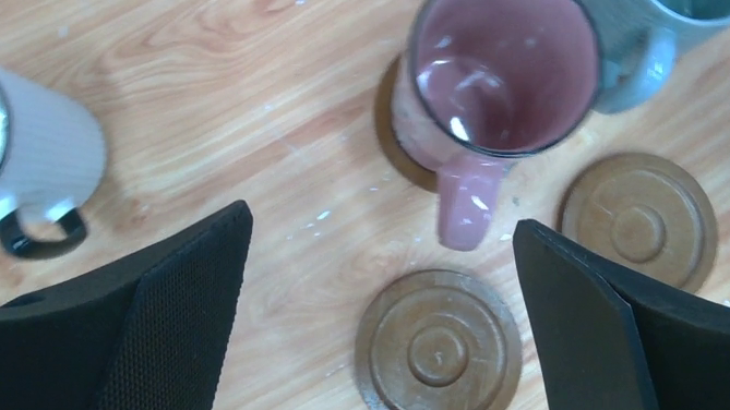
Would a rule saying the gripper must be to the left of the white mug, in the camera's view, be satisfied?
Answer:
No
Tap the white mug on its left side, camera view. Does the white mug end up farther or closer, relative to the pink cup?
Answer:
Closer
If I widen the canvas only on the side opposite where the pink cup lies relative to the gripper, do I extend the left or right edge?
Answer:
Left
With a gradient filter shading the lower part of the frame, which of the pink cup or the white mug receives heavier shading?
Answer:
The white mug
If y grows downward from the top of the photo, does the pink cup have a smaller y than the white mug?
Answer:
Yes
